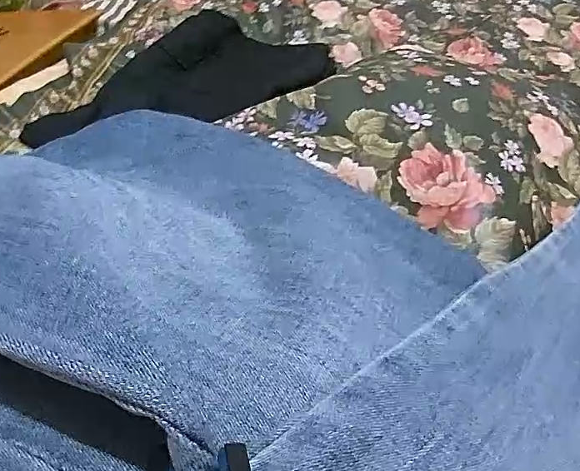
Question: please estimate depth for the folded black garment at (201, 73)
A) 104 centimetres
B) 51 centimetres
C) 25 centimetres
Answer: B)

Question: Estimate how far from the lens the floral bedspread at (492, 118) is.
A) 34 centimetres
B) 160 centimetres
C) 16 centimetres
D) 74 centimetres
Answer: A)

Question: Which is nearest the camera out of the jeans at (167, 285) and point (397, 101)?
A) the jeans at (167, 285)
B) point (397, 101)
Answer: A)

Question: which one closer to camera, point (452, 52) or point (257, 233)?
A) point (257, 233)
B) point (452, 52)
Answer: A)

